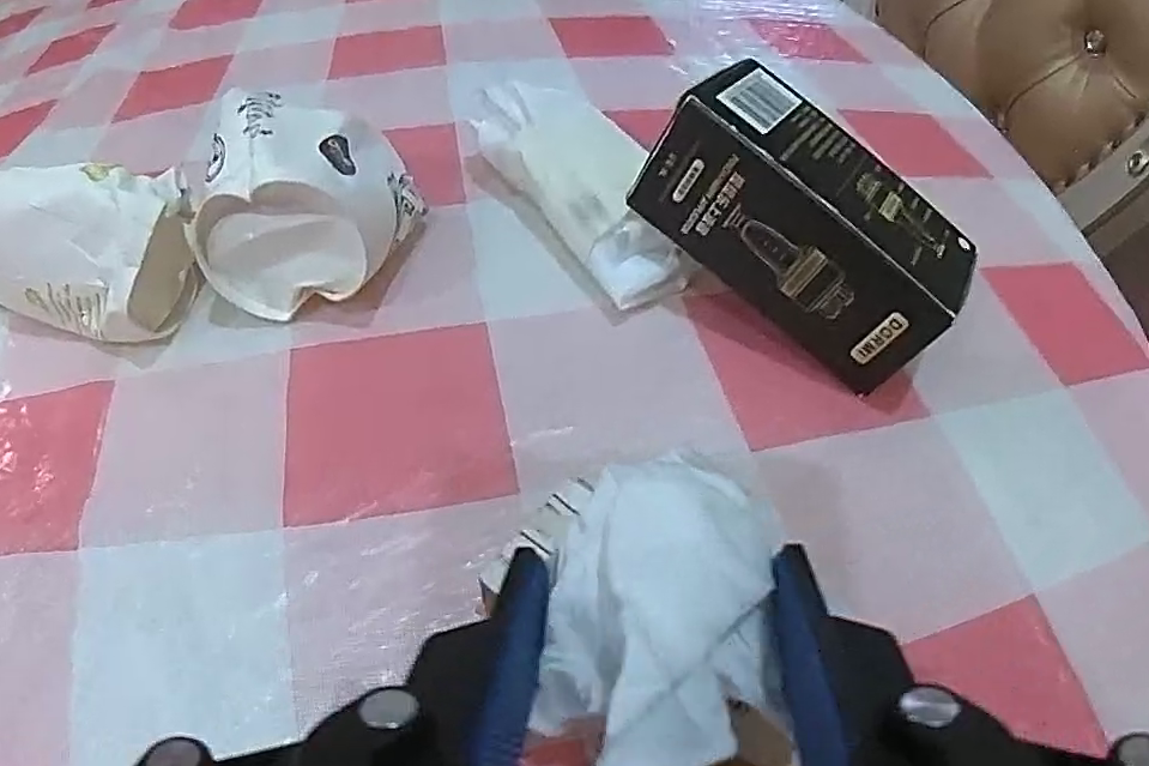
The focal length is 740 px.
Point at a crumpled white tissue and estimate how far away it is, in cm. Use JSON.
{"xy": [665, 632], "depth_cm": 10.1}
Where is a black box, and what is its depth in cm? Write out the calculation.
Position in the image: (809, 224)
Endpoints: (671, 116), (939, 335)
Span in pixels = √((939 − 671)² + (335 − 116)²) = 346 px
True span ≈ 8.4 cm
Depth = focal length × true span / span in pixels = 740 × 8.4 / 346 = 18.0 cm
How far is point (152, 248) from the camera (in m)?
0.158
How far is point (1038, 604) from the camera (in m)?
0.160
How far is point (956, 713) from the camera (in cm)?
7.5
